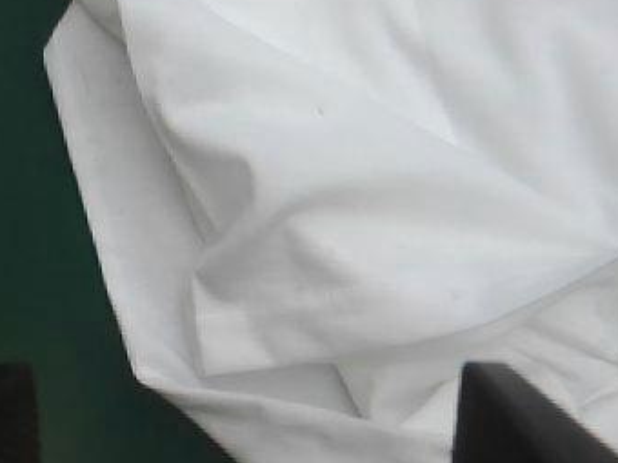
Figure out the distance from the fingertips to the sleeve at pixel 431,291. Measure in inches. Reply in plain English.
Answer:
Distance from the claw tips to the sleeve at pixel 431,291 is estimated at 6.3 in.
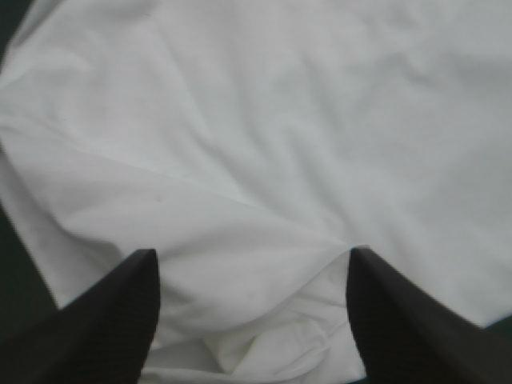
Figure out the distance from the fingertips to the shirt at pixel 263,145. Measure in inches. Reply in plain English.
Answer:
Distance from the claw tips to the shirt at pixel 263,145 is estimated at 5.0 in.
